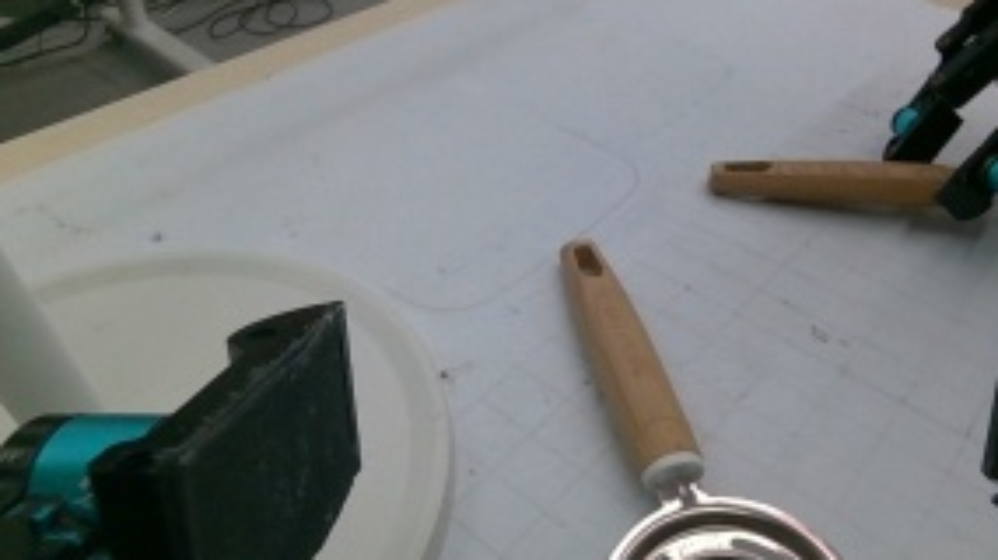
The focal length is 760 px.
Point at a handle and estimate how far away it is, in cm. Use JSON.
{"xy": [660, 442], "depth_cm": 23.7}
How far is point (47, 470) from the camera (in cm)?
7.2
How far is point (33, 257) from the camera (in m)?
0.317
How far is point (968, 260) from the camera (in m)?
0.341
